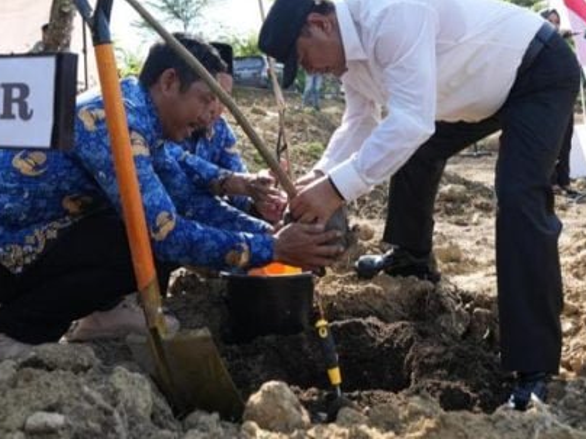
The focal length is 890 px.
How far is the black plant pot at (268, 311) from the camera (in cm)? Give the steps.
Endpoints: (224, 306), (313, 306)
Actual span ≈ 31.1 cm
Span in pixels = 313 - 224 = 89 px
Depth = focal length * actual span / span in pixels = 890 * 31.1 / 89 = 311.0 cm
